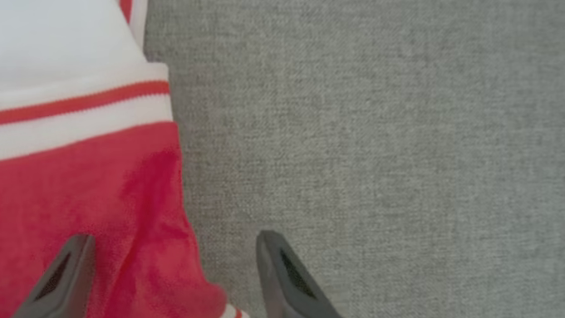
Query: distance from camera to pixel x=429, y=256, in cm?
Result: The distance between the lens and pixel x=429, y=256 is 13.3 centimetres.
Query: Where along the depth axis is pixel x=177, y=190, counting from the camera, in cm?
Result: The distance between the lens and pixel x=177, y=190 is 11.3 centimetres.
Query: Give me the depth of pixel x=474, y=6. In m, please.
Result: Looking through the camera, pixel x=474, y=6 is about 0.145 metres away.
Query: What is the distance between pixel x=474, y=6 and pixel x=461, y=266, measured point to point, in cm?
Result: The estimated distance from pixel x=461, y=266 to pixel x=474, y=6 is 7.9 centimetres.
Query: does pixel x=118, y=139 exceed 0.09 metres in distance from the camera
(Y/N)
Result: Y
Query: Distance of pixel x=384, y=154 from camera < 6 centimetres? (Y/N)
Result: N
